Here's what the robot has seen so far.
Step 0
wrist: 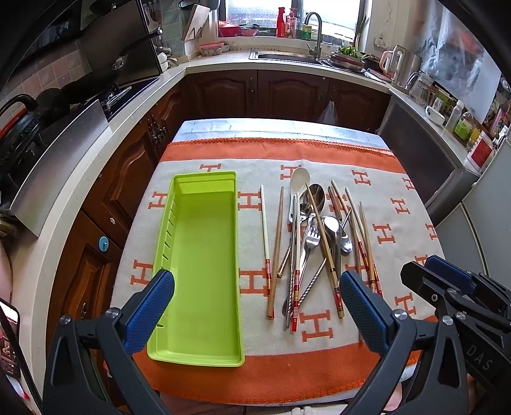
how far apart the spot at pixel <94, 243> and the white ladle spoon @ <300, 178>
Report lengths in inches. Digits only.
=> 18.7
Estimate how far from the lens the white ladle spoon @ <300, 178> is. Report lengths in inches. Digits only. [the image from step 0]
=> 14.8
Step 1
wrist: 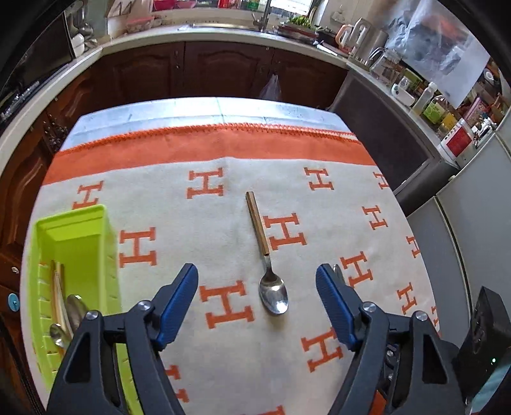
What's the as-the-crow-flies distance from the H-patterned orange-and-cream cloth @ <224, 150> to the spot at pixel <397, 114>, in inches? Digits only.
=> 25.9
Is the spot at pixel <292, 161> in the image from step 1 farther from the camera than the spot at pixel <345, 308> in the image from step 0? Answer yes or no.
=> yes
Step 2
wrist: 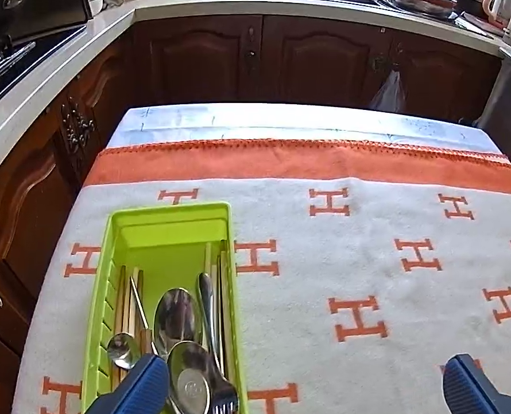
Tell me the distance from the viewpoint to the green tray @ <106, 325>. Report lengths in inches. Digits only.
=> 10.3
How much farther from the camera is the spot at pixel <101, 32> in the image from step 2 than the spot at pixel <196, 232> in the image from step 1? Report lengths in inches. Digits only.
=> 17.1
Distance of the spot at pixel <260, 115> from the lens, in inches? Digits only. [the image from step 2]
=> 21.5
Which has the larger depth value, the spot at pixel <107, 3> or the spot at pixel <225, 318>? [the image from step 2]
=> spot at pixel <107, 3>
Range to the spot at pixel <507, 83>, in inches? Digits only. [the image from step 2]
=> 32.2
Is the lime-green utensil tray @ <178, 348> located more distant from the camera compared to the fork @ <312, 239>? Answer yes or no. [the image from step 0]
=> no
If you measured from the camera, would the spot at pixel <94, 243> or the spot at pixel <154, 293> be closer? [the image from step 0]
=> spot at pixel <154, 293>
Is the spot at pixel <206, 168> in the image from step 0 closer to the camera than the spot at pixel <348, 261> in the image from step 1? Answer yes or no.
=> no
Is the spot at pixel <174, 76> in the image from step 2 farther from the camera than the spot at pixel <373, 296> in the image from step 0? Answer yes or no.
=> yes
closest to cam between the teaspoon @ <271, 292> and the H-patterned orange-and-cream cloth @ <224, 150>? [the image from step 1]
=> teaspoon
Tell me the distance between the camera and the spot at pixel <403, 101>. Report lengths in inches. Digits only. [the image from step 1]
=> 19.1
